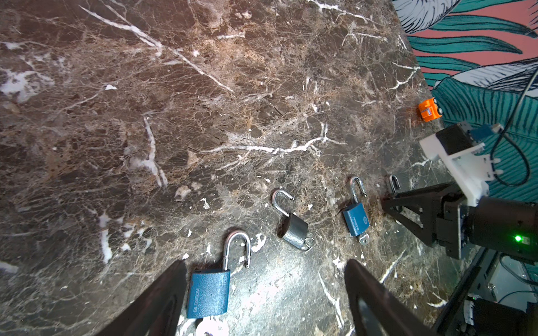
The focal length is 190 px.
1. What vertical direction in the picture is the lock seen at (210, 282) from the blue padlock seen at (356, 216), up or down?
Down
2. Would a 20 mm advance of the gripper leave its fingertips short of the spot where they're even with the lock? Yes or no?
Yes
3. Which way across the photo must the blue padlock be dragged so that it reaches the lock? Answer right or left.
Left
